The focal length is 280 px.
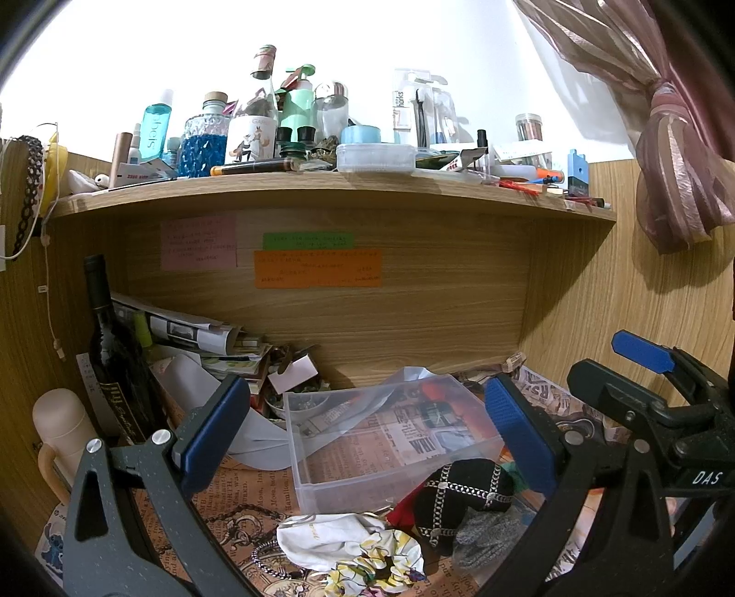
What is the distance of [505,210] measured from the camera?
35.4 cm

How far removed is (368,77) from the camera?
1.306 feet

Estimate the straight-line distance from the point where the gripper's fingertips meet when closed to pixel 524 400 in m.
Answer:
0.073

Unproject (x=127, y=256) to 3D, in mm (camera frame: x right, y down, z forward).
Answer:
(-427, -72, 364)

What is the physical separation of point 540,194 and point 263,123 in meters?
0.298

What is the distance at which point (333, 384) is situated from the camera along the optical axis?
0.498 m

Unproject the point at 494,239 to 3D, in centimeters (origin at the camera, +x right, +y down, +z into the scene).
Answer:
(24.1, -10.9, 49.0)

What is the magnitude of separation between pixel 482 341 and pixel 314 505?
44.6 centimetres

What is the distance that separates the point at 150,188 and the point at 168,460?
0.780 ft

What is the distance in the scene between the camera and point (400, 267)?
0.473 m

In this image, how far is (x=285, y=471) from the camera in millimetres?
299

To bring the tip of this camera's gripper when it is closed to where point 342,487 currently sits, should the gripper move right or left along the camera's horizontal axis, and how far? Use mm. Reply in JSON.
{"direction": "left", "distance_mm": 23}

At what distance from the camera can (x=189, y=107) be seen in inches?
13.71

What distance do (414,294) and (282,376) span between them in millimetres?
259

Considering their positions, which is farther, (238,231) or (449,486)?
(238,231)

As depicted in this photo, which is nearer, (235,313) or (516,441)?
(516,441)

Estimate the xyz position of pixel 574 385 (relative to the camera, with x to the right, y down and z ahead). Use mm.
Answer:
(97, 42, 100)

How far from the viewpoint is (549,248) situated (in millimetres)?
452

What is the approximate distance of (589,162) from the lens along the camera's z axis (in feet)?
1.050

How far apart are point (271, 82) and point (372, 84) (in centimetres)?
25.1

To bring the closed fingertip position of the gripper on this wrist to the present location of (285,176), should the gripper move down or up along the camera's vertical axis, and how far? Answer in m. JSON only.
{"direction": "up", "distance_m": 0.132}

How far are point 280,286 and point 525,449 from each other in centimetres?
42.3

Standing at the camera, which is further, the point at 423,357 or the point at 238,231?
the point at 423,357

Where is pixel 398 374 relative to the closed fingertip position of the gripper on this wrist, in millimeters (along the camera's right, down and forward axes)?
(57, 108, 368)

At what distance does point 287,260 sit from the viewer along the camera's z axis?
435mm

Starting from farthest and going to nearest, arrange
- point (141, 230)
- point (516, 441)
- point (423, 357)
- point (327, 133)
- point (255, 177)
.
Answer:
point (423, 357)
point (141, 230)
point (327, 133)
point (255, 177)
point (516, 441)

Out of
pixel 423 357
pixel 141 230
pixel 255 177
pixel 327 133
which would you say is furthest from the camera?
pixel 423 357
